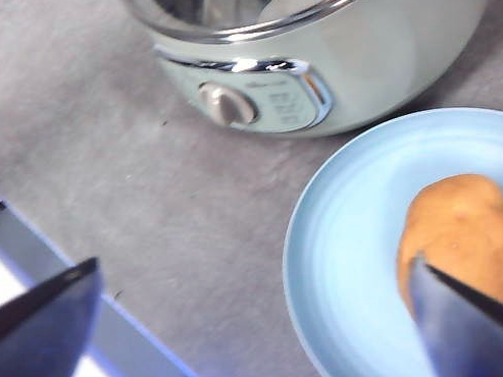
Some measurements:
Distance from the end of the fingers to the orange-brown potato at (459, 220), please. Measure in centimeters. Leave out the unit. 15.2
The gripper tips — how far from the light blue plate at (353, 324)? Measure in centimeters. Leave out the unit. 18.6
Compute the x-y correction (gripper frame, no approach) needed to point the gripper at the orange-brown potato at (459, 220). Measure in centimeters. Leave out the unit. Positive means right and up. 10.7, -3.5
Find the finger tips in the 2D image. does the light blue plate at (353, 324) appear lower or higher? lower
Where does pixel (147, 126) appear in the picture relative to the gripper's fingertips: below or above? above
